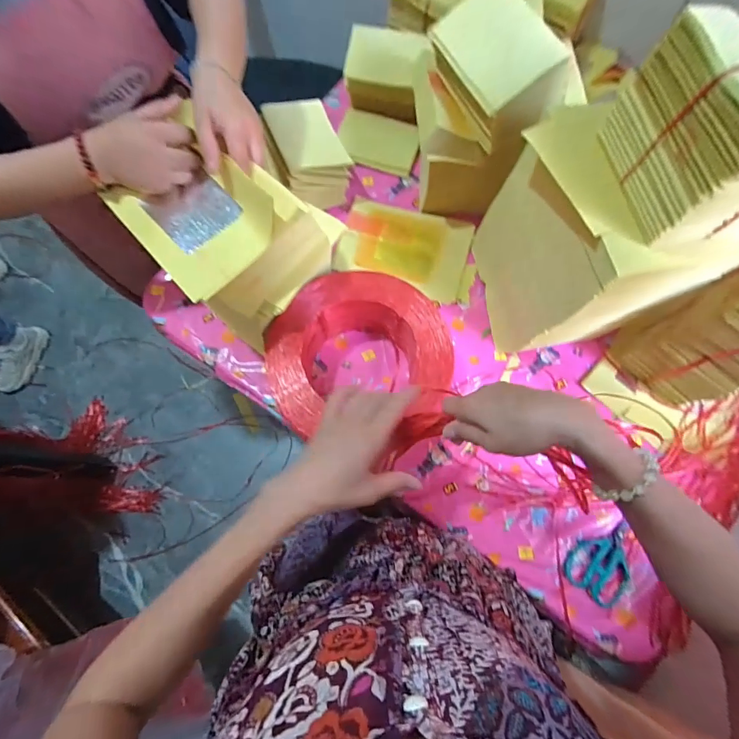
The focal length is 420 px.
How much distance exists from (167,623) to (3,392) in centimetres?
155.0

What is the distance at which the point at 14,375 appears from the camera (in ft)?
4.58

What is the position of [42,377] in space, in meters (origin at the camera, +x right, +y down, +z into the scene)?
(-1.143, 0.030, 1.453)

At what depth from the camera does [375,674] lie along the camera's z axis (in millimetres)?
230

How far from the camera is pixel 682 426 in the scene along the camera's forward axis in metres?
0.67

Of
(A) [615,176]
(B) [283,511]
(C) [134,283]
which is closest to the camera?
(B) [283,511]

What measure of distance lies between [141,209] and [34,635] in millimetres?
962

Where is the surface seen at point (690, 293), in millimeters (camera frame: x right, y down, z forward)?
(488, -115, 632)

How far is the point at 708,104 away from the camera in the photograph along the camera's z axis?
35.6 centimetres

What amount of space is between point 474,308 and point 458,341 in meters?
0.07

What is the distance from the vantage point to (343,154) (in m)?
0.72

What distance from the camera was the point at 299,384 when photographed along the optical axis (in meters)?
0.57

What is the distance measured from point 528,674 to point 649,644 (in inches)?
19.35

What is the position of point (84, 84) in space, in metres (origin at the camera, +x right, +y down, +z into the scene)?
(-0.363, -0.363, 0.529)

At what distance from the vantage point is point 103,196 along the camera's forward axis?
51.0cm

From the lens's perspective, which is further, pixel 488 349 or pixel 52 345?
pixel 52 345

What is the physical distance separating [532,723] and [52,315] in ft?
6.09

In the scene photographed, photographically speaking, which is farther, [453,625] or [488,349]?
[488,349]

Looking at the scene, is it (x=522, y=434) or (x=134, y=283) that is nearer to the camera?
(x=522, y=434)

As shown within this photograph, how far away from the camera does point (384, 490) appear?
1.301 ft

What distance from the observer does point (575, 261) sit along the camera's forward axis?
497 millimetres

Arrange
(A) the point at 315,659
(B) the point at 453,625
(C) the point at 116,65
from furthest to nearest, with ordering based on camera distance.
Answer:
1. (C) the point at 116,65
2. (B) the point at 453,625
3. (A) the point at 315,659

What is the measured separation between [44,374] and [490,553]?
5.210ft
